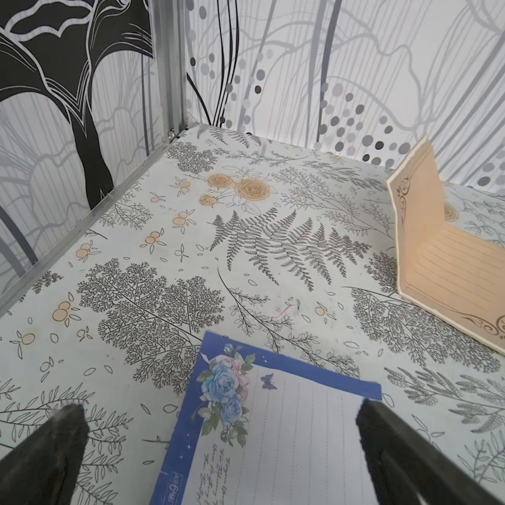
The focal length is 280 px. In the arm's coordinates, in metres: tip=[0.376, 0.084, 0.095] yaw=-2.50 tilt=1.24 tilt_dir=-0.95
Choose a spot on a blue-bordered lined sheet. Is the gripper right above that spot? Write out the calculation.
Blue-bordered lined sheet: at (264, 440)
Where the gripper would land: (208, 469)
Error right in the picture ≈ 0.033 m
Error up in the picture ≈ 0.014 m
Picture right, in the arm's axes = (cos(yaw), sin(yaw)) = (cos(-2.50), sin(-2.50)) = (-0.801, -0.598)
Picture up, in the arm's axes = (-sin(yaw), cos(yaw)) = (0.598, -0.801)
Move = error right · picture right + error up · picture up = 0.033 · (-0.801, -0.598) + 0.014 · (0.598, -0.801) = (-0.018, -0.031) m
Goal = tip + move = (0.376, 0.084) + (-0.018, -0.031) = (0.358, 0.053) m
Distance to move = √((-0.018)² + (-0.031)²) = 0.036 m
Lined up (within 0.02 m)? 0.036 ≥ 0.02, so no
